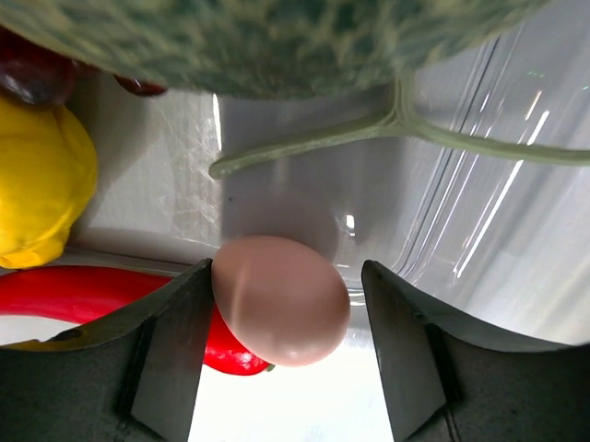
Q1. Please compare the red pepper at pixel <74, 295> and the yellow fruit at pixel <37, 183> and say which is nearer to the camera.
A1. the yellow fruit

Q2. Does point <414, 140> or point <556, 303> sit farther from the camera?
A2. point <556, 303>

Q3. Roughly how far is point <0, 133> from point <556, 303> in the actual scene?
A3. 23.0 cm

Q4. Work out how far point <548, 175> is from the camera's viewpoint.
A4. 14.1 cm

